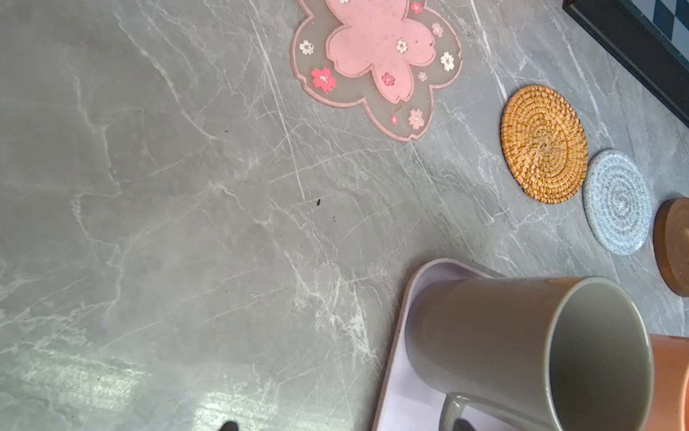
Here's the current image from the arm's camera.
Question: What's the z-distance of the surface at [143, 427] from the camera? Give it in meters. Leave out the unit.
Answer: 0.186

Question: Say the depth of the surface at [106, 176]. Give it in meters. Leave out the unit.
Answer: 0.200

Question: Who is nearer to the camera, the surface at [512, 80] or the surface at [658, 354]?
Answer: surface at [658, 354]

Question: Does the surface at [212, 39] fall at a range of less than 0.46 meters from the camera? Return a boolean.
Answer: True

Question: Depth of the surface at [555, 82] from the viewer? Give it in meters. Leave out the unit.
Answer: 0.368

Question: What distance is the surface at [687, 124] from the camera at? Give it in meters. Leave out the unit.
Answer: 0.458

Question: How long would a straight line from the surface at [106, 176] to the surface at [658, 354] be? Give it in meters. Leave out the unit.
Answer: 0.373

